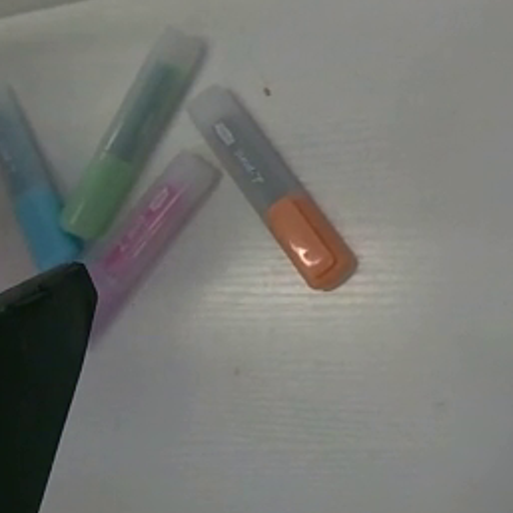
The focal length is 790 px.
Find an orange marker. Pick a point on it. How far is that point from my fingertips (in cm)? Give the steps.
Where the fingertips would meet: at (310, 286), depth ≈ 14.9 cm
Orange marker: at (268, 182), depth ≈ 38.7 cm
Forward = object depth − fingertip depth = 38.7 − 14.9 = 23.8 cm
Right of the fingertips ≈ -3.0 cm
Down from the fingertips ≈ -2.1 cm
Distance = √(forward² + right² + down²) = √(23.8² + (-3.0)² + (-2.1)²) = 24.1 cm
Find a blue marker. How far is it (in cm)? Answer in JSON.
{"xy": [36, 202], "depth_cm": 40.7}
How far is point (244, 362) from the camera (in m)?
0.380
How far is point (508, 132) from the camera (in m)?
0.365
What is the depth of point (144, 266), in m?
0.397
